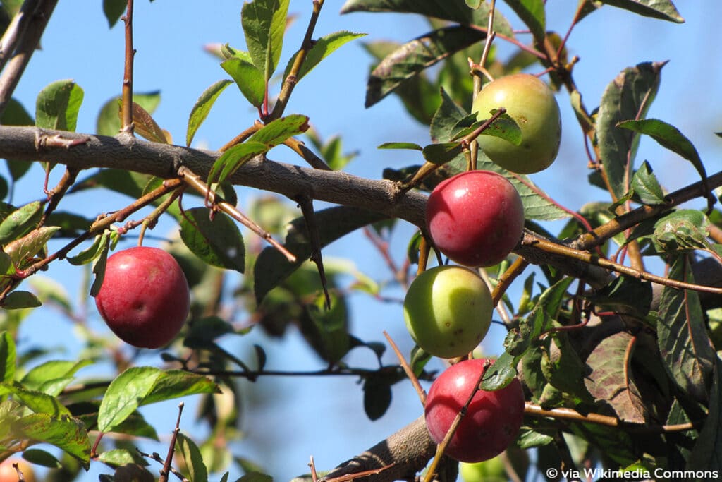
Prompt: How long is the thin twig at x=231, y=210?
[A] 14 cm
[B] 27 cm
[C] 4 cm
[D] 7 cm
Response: [C]

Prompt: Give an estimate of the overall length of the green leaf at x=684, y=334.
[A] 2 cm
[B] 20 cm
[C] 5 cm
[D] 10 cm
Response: [C]

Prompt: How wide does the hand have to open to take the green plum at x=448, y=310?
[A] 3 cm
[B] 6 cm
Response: [A]

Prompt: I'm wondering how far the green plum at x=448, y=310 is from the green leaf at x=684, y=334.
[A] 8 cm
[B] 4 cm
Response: [A]

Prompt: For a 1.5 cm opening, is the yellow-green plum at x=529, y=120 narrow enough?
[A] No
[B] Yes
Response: [A]

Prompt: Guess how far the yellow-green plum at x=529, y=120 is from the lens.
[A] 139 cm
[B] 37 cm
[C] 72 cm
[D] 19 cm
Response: [B]

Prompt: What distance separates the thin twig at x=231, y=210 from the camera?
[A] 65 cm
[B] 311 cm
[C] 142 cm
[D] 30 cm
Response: [D]

